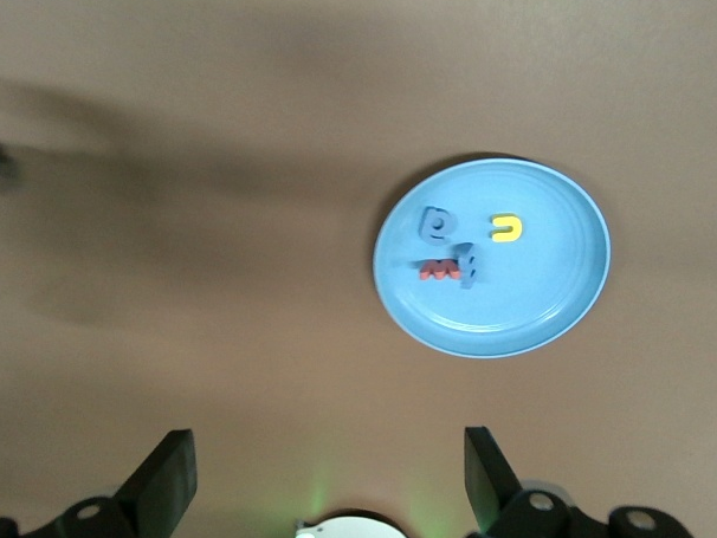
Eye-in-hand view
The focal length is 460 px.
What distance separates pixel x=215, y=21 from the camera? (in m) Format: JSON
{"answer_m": 0.346}
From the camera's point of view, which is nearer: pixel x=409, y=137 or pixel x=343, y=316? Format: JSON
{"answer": "pixel x=409, y=137"}
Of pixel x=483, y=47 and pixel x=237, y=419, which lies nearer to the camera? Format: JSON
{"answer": "pixel x=483, y=47"}
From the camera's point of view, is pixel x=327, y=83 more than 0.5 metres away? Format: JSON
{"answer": false}
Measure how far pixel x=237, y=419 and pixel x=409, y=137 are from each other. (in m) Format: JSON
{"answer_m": 0.400}
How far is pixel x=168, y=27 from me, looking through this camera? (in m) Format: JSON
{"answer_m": 0.351}
